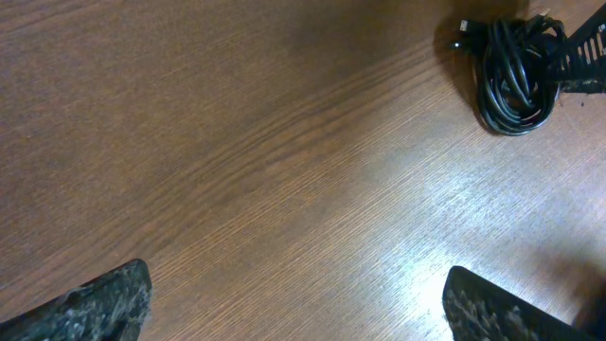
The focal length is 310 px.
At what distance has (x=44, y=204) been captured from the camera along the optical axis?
19.9 centimetres

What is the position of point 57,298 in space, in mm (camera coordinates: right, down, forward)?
(-54, 28, 67)

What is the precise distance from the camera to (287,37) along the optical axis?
26.2cm

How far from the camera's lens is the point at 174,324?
214mm

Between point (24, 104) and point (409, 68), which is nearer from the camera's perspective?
point (24, 104)

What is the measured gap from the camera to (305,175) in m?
0.253

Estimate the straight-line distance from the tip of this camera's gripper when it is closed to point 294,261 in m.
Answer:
0.153

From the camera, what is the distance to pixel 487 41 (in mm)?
311

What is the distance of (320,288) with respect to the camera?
247mm

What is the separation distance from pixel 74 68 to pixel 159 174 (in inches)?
3.68

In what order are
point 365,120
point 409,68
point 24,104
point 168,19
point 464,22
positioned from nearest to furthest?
point 24,104 < point 168,19 < point 365,120 < point 409,68 < point 464,22

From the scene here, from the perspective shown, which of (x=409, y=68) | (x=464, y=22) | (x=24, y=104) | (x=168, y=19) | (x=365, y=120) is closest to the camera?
(x=24, y=104)

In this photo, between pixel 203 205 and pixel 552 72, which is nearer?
pixel 203 205

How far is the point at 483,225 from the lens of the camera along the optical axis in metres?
0.302

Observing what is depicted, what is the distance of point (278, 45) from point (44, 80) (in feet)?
0.557

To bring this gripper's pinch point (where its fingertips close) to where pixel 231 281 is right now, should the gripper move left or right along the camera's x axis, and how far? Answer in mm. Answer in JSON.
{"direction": "left", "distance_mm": 53}

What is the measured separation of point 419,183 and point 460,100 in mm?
100

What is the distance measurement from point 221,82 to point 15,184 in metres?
0.150

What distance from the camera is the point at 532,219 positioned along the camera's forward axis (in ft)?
1.058

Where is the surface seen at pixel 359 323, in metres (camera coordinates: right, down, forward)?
(0.046, 0.126, 0.254)

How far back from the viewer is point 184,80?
0.233 m

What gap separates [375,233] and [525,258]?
17.6cm

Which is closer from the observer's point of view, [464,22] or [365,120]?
[365,120]

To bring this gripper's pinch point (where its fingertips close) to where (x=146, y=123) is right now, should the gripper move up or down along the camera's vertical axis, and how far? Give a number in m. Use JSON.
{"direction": "up", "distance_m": 0.068}

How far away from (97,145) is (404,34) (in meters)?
0.282

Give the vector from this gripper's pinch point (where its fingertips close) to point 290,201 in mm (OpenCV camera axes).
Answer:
(-10, -10, 152)

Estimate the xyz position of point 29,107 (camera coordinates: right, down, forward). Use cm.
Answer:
(-18.2, -4.2, 20.2)
